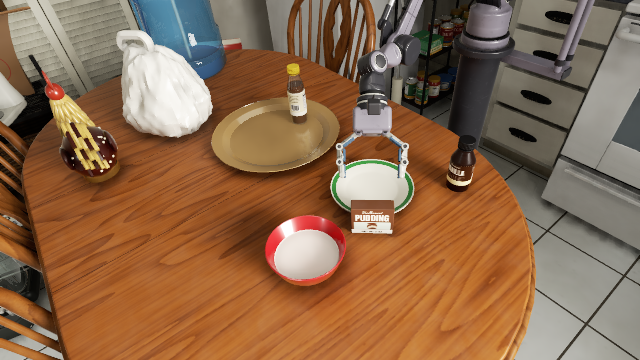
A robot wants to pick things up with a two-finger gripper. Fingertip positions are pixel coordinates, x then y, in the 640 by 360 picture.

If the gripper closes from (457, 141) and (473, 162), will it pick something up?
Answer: Yes

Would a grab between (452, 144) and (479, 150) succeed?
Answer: Yes

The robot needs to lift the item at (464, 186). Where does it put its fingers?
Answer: [[451, 150], [478, 155]]

